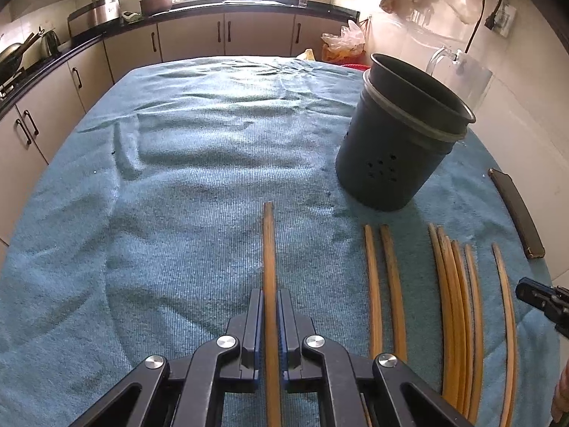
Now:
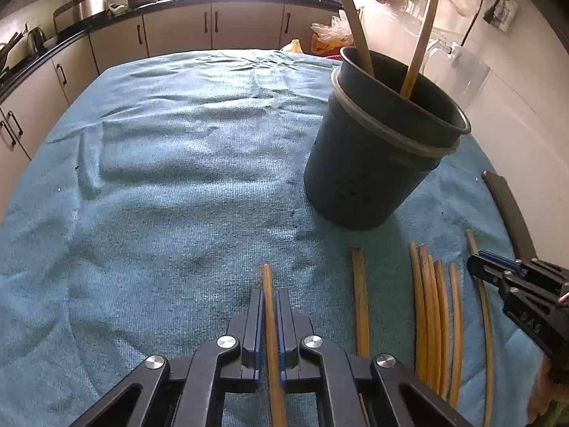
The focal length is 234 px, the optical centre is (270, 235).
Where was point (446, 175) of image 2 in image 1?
[456, 172]
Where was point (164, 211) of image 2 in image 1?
[211, 190]
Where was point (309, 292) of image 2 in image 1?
[348, 261]
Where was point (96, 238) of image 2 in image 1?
[140, 212]
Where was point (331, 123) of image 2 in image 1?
[363, 114]
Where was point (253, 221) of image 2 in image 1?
[295, 200]
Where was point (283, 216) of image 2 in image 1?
[321, 197]
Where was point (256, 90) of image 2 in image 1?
[283, 93]
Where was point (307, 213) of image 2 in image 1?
[340, 195]
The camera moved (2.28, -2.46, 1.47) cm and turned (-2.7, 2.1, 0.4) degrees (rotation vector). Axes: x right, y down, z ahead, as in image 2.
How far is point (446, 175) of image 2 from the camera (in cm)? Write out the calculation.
Match in image 1: (456, 172)
Lens distortion: too large to triangulate
Estimated depth: about 21.3 cm
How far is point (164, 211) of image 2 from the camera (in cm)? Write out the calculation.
Match in image 1: (211, 190)
Lens distortion: too large to triangulate
Estimated depth: about 14.9 cm
